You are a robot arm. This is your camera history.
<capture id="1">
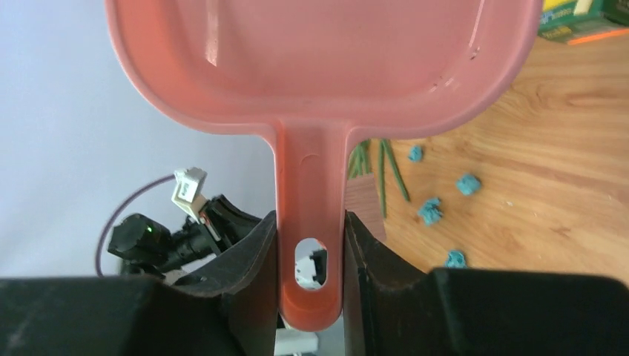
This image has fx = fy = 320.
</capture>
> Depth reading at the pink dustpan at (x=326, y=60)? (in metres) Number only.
0.122
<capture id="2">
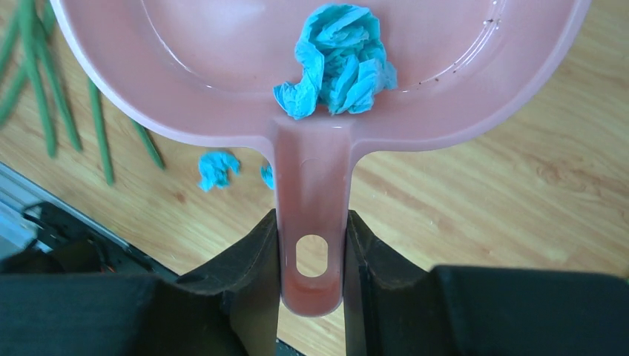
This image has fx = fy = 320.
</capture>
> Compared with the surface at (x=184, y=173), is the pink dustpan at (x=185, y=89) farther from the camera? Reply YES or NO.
NO
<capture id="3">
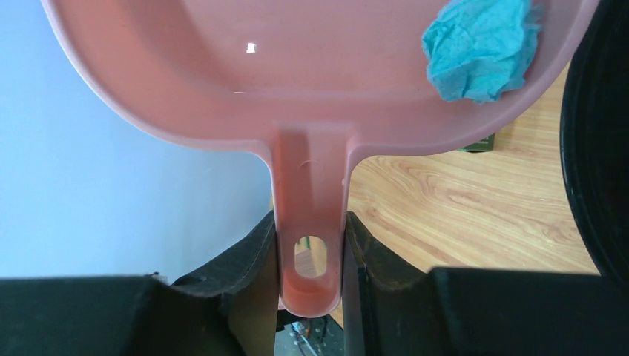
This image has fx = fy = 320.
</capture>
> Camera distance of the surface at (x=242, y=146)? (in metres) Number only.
0.100
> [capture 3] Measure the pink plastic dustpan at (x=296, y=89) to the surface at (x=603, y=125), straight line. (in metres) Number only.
0.119
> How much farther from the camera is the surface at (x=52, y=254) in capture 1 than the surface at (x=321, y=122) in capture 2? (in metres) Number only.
0.687
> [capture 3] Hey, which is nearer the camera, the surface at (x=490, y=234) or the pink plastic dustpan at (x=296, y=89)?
pink plastic dustpan at (x=296, y=89)
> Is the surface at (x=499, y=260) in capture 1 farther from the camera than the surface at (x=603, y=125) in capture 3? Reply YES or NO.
YES
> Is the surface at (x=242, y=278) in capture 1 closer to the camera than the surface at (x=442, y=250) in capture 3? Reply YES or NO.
YES
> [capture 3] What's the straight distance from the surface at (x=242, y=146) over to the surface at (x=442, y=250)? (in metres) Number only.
0.453
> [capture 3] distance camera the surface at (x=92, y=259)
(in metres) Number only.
0.804
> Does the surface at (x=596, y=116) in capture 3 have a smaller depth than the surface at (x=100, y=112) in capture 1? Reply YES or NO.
YES
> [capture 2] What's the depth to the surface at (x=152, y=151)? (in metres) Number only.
0.403
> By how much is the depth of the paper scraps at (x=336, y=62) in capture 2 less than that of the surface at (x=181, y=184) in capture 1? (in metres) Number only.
0.348
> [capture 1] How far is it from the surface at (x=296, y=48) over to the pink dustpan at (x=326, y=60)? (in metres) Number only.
0.012
